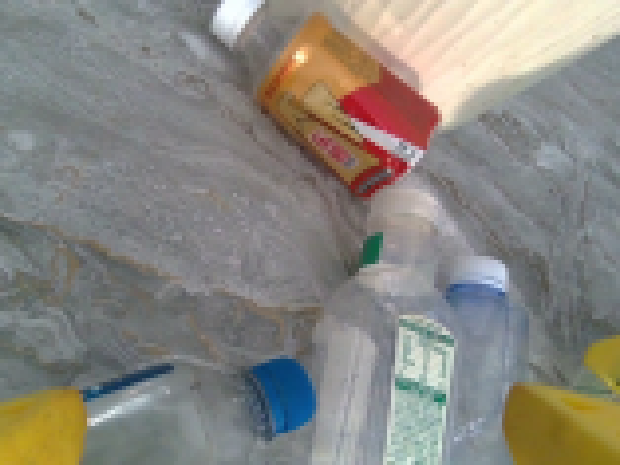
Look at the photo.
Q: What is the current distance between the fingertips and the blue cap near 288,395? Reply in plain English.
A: Distance from the fingertips to the blue cap near 288,395: 7.8 centimeters.
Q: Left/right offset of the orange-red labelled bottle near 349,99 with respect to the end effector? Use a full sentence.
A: With respect to the gripper tips, the lateral displacement of the orange-red labelled bottle near 349,99 is 3.0 centimeters to the right.
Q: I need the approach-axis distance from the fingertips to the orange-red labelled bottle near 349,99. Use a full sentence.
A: In the pointing direction, the distance still to close between the jaws and the orange-red labelled bottle near 349,99 is 15.6 centimeters.
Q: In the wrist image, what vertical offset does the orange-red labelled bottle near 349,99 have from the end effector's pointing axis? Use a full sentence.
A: According to the wrist camera, the orange-red labelled bottle near 349,99 sits relative to the claw's center line at 5.1 centimeters up.
